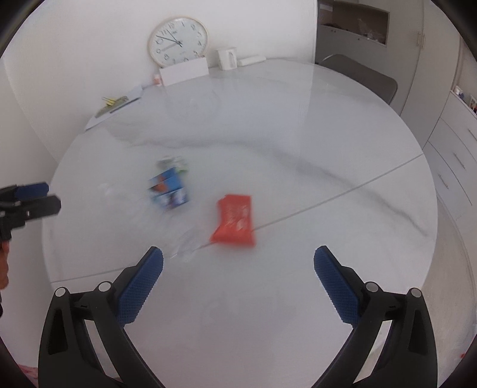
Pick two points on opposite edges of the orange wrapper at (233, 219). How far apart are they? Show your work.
Physical size ≈ 7.6 cm
Endpoints: (231, 245), (237, 194)
Apparent size = sqrt((237 - 231)^2 + (245 - 194)^2) = 51 px
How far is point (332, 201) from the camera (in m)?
0.268
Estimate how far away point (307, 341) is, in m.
0.162
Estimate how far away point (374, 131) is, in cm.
36.8
